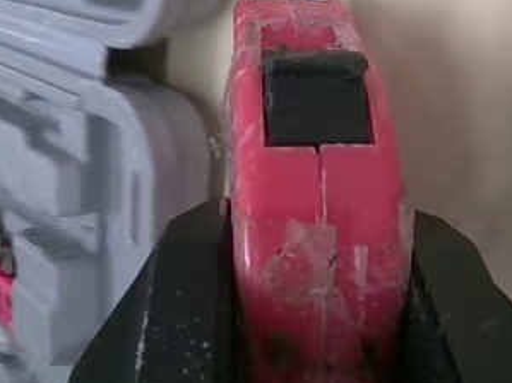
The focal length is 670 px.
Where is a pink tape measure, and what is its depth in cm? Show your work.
Position in the image: (314, 248)
Edge pixels: (231, 229), (408, 222)
Size in pixels = √((408 − 231)² + (229 − 222)²) = 177 px
Real size ≈ 1.8 cm
Distance from the camera = focal length × real size / size in pixels = 670 × 1.8 / 177 = 6.8 cm
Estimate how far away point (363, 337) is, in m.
0.067
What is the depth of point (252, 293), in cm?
6.6
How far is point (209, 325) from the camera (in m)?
0.062
